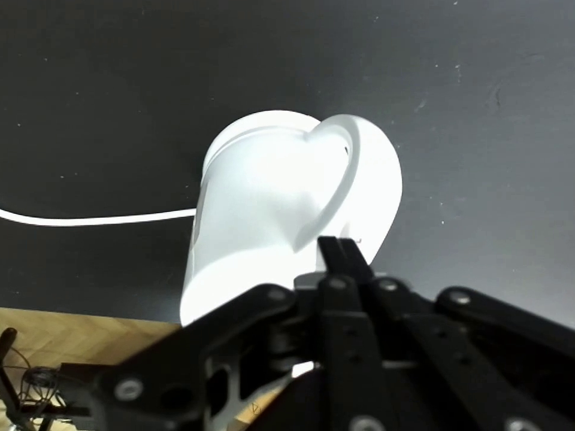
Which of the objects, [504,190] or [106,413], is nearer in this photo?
[106,413]

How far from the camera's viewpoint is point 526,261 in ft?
1.647

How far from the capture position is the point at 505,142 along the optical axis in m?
0.408

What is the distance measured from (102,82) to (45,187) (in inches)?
5.33

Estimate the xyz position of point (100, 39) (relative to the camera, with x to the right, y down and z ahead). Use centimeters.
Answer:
(-14.7, -13.9, 33.8)

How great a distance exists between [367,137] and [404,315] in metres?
0.169

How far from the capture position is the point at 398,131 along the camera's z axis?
39.7 centimetres

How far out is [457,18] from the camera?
0.341 m

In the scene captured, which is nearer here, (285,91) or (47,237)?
(285,91)

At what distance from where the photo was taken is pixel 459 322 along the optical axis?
0.117 m

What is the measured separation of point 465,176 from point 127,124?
1.040 ft

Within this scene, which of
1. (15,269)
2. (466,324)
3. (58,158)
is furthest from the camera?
(15,269)

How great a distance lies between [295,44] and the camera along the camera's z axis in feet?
1.136

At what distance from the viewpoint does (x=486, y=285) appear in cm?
52.4

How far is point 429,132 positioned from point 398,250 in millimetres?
142

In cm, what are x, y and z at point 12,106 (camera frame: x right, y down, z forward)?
(-24.0, -9.6, 36.9)

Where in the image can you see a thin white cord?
(47,221)

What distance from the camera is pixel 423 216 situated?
459mm
